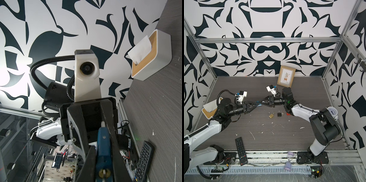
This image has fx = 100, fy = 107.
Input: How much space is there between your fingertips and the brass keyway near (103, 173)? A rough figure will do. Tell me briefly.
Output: Roughly 1 inch.
